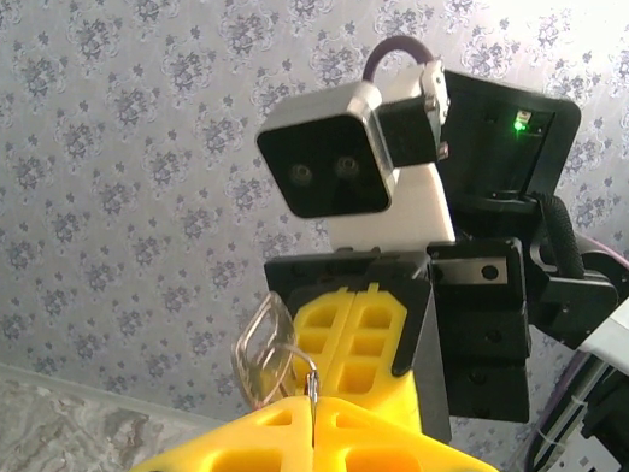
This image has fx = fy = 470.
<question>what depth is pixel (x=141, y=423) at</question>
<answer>680mm</answer>
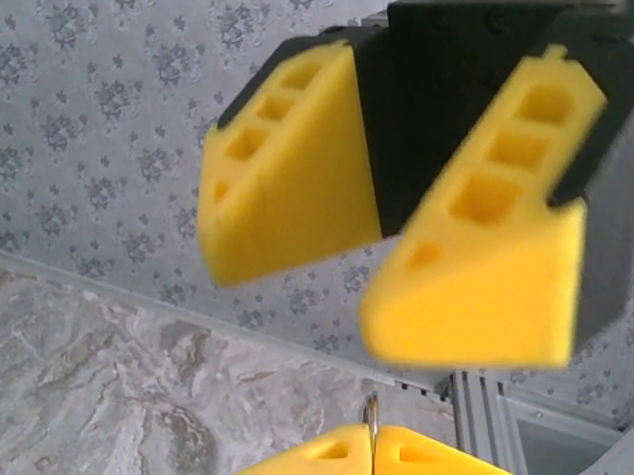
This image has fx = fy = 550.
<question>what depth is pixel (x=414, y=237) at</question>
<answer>93mm</answer>
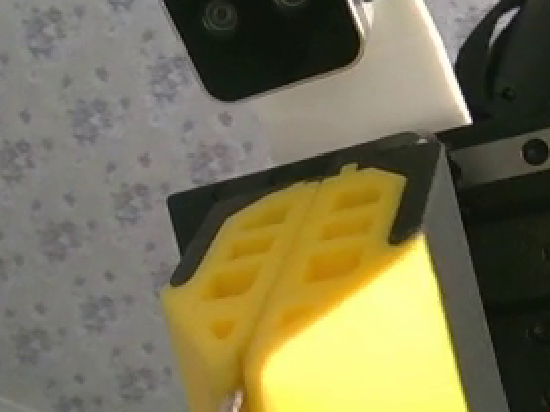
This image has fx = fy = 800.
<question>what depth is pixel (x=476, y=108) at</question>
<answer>248mm</answer>
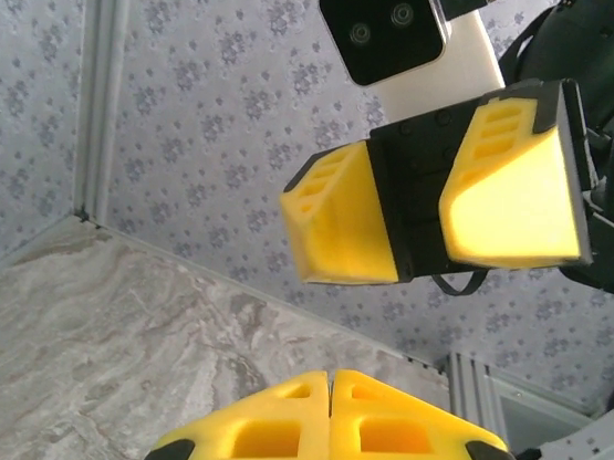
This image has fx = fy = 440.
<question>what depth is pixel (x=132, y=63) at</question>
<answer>680mm</answer>
